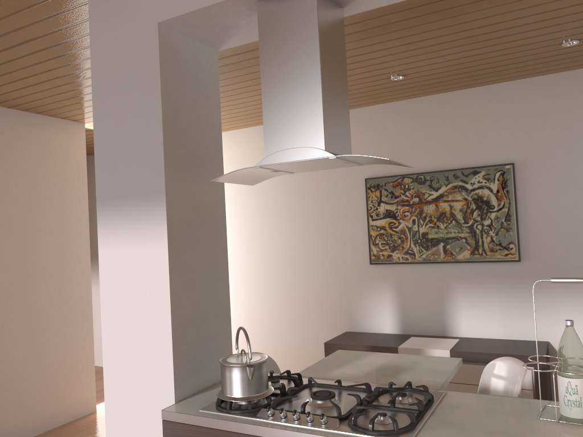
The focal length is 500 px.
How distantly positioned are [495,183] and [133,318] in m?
3.19

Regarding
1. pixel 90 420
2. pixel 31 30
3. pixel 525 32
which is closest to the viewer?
pixel 31 30

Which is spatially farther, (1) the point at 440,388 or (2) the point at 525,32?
(2) the point at 525,32

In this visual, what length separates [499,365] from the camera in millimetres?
2672

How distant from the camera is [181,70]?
2.15 metres

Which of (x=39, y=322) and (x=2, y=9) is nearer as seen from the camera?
(x=2, y=9)

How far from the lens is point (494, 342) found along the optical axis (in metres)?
4.01

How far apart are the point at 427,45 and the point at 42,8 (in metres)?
2.21

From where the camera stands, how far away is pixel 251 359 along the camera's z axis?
193 cm

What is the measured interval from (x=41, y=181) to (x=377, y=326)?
3244 mm

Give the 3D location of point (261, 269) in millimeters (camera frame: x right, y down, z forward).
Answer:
(-318, 531, 5265)

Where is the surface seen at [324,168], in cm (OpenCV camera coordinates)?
(13, -20, 202)

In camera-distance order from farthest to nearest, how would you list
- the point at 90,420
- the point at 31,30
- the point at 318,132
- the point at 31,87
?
the point at 90,420
the point at 31,87
the point at 31,30
the point at 318,132

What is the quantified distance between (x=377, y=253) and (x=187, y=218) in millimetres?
2820

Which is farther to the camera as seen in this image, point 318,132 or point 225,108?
point 225,108

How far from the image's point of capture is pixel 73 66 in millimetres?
3254

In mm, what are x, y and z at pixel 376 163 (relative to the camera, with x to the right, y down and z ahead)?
(323, -210, 1928)

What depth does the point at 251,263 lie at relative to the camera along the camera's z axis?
210 inches

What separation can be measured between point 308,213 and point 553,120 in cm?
227

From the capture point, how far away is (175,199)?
2.07m

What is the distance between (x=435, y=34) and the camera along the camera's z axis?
3029 mm

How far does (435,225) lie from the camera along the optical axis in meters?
4.39

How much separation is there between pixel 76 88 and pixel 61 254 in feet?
5.11
